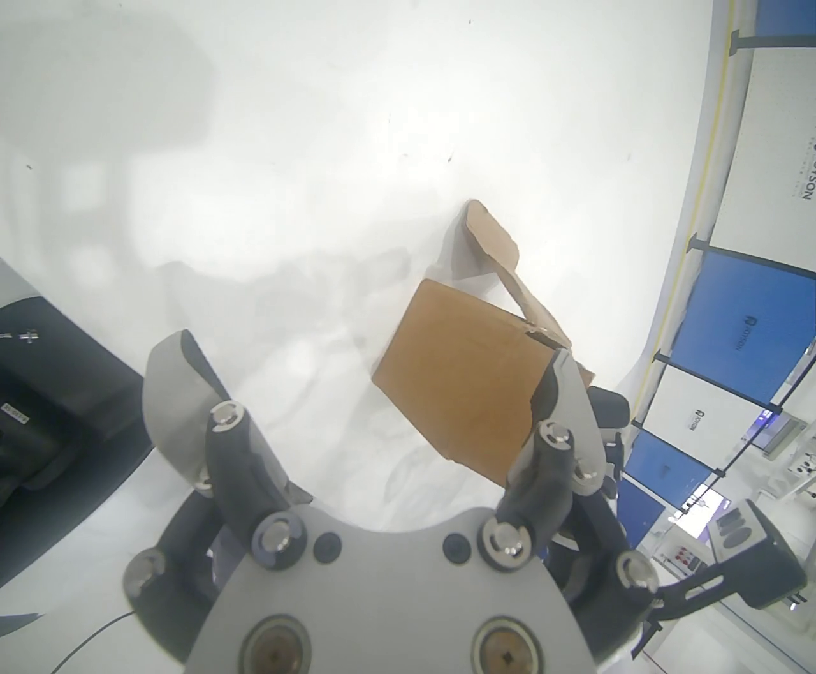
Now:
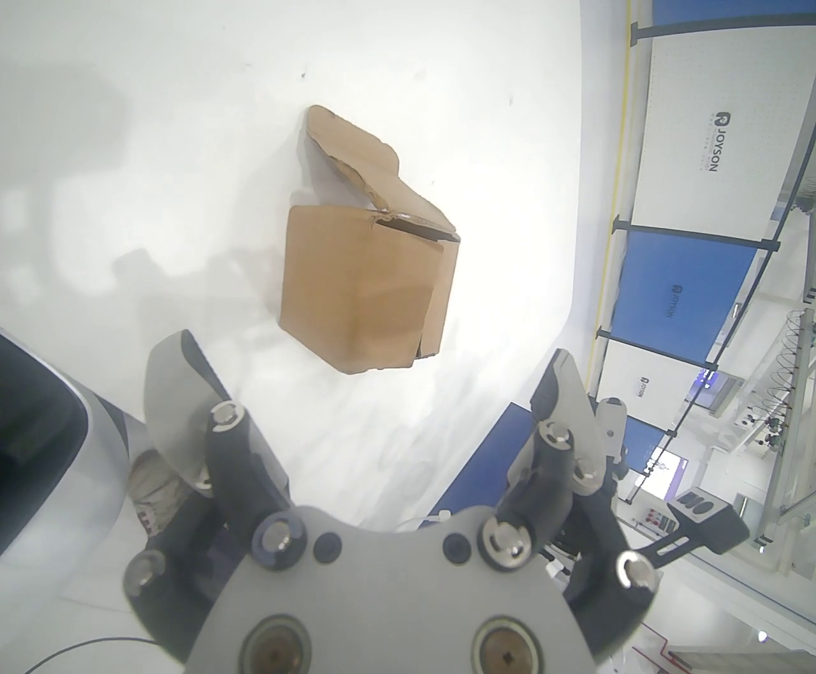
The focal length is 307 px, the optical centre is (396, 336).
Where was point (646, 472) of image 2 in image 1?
[685, 508]
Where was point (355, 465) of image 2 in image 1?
[422, 497]
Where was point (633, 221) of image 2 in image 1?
[712, 242]
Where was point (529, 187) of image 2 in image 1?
[631, 238]
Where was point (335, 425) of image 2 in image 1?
[413, 464]
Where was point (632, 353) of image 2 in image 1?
[690, 383]
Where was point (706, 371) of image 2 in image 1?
[769, 413]
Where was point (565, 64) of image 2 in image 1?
[688, 113]
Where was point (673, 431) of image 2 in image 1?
[722, 471]
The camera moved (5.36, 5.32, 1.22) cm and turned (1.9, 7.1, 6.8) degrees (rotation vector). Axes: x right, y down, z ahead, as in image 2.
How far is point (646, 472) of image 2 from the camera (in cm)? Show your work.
In image 1: (685, 508)
Lens distortion: too large to triangulate
Depth by eye ≈ 476.5 cm
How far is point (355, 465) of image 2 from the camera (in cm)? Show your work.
In image 1: (422, 497)
Lens distortion: small
Without the rotation = (422, 497) rotated by (-1.9, -7.1, -6.8) degrees = (404, 507)
Shift in x = 404 - 355 = 49 px
Pixels from centre = 404 - 396 = 8 px
Depth = (focal length * move right - pixels from centre * move ahead) / shift = (307 * 5.36 - 8 * 1.22) / 49 = (1645.52 - 9.76) / 49 = 1635.76 / 49 = 33.4 cm
